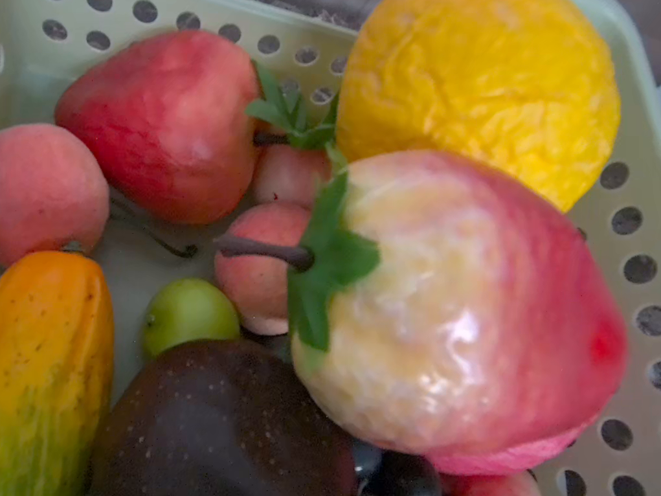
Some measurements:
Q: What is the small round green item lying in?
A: It is lying in a pale green basket with round holes in its sides.
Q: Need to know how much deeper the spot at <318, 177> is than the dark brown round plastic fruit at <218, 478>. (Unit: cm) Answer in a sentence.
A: The spot at <318, 177> sits deeper in the scene than the dark brown round plastic fruit at <218, 478>, by 7.8 cm.
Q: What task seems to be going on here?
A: It looks like picking up or sorting items that look like fruit, though no gripper is visible and the exact task isn't clear.
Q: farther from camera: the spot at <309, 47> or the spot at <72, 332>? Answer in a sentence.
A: Comparing the spot at <72, 332> and the spot at <309, 47>, the more distant object is the spot at <309, 47>.
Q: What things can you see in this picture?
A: I can see a pale plastic basket holding two strawberry-like fruits with green leaves, a wrinkled yellow fruit, an orange and green long fruit, a dark brown round fruit, a small green fruit, several pinkish round fruits and something shiny and black.
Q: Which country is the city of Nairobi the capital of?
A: Nairobi is the capital of Kenya.
